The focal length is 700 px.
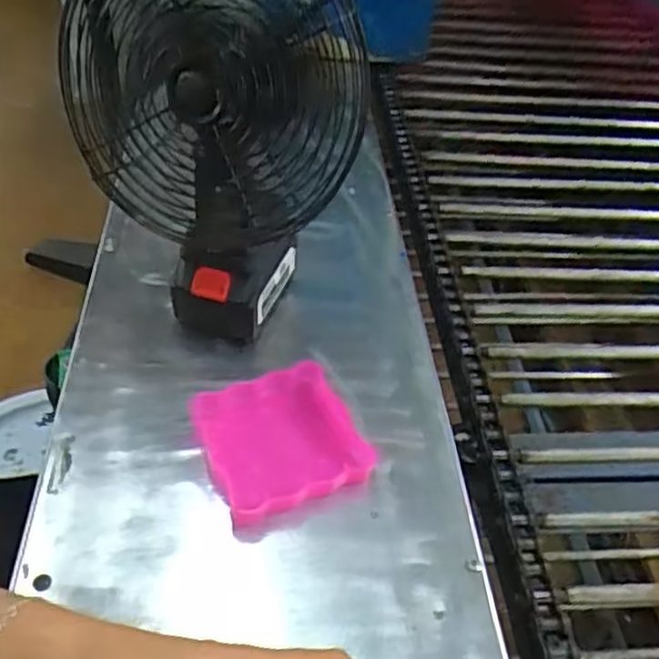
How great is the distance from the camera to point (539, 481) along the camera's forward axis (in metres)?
0.612

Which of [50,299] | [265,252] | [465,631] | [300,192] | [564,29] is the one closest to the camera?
[465,631]

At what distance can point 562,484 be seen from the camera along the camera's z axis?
0.615m

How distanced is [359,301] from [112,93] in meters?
0.281

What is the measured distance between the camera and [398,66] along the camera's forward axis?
40.01 inches

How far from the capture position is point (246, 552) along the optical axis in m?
0.461

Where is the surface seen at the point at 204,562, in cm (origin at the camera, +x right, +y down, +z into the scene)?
(-8.0, 14.9, 44.6)

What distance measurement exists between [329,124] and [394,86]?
591mm

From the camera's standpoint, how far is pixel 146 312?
1.979ft

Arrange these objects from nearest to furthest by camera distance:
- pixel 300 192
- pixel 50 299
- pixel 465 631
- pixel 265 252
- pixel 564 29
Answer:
pixel 465 631 → pixel 300 192 → pixel 265 252 → pixel 564 29 → pixel 50 299

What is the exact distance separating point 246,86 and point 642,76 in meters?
0.889

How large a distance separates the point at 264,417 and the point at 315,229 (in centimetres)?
23.8

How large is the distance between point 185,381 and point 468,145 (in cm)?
53.8

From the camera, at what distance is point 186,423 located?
516 millimetres

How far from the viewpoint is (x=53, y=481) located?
476mm

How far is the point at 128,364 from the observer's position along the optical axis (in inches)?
22.03

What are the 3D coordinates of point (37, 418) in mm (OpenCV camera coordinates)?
(-407, 124, 972)

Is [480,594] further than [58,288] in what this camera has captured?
No

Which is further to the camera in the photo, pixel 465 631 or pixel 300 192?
pixel 300 192

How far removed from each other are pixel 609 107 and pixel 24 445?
3.204 feet

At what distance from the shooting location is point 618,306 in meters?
0.688

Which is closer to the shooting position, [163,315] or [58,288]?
[163,315]

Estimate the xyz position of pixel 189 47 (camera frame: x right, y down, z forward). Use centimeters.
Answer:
(-8.3, -16.8, 41.6)
